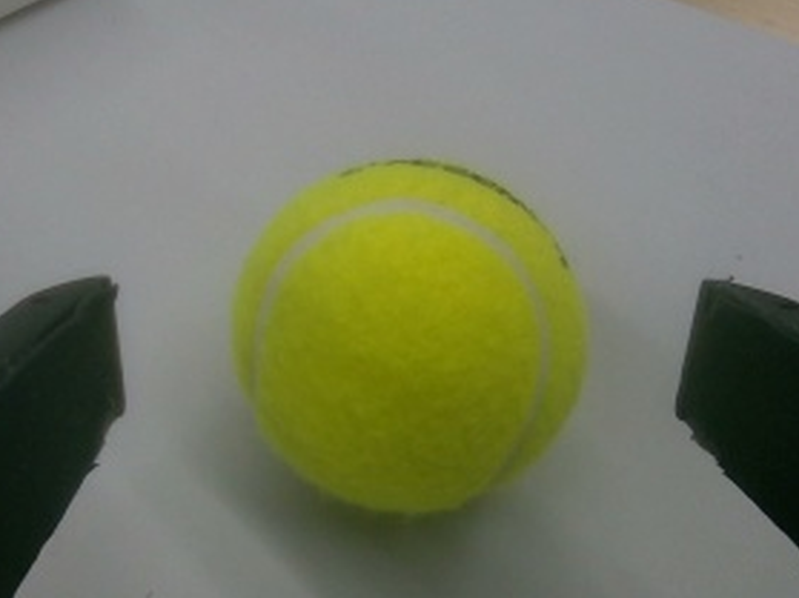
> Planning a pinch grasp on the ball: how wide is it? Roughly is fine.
6 cm
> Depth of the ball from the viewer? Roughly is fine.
10 cm
